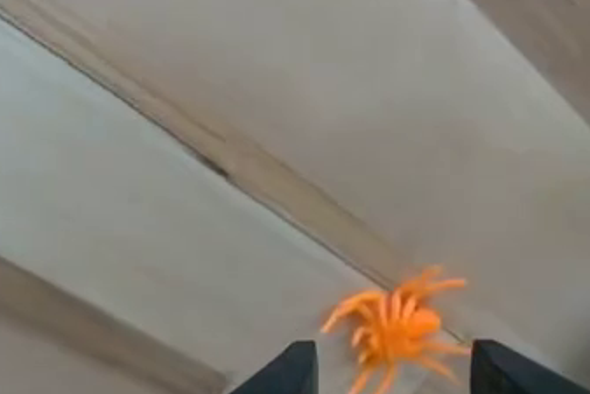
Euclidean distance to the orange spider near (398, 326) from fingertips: 0.016 metres
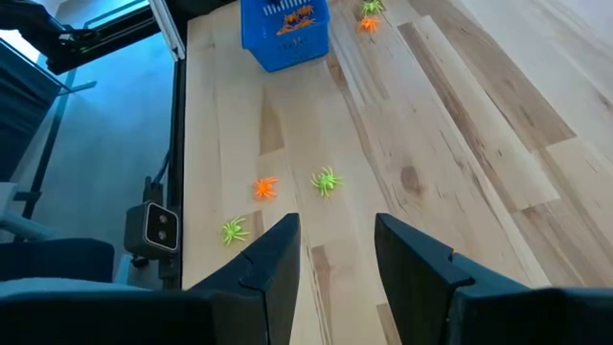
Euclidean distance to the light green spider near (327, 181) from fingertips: 0.218 metres
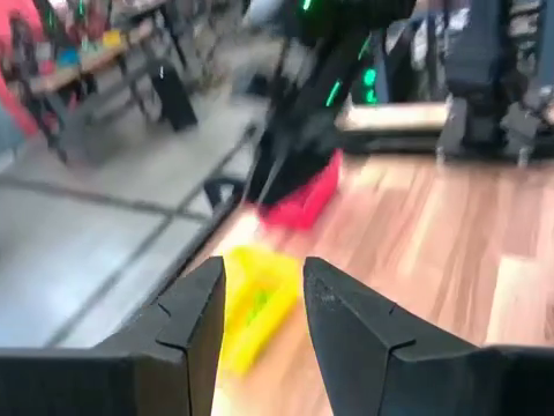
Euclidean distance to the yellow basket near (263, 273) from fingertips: 0.410 metres
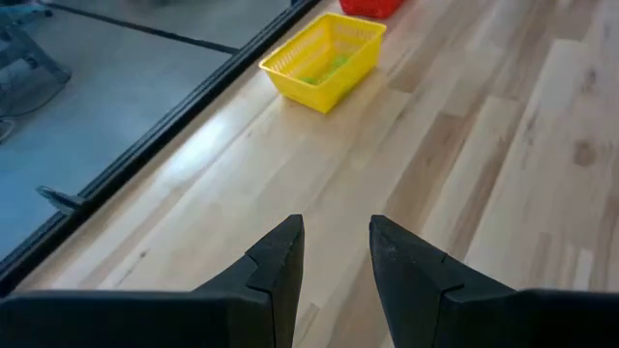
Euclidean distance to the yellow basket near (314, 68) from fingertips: 0.425 metres
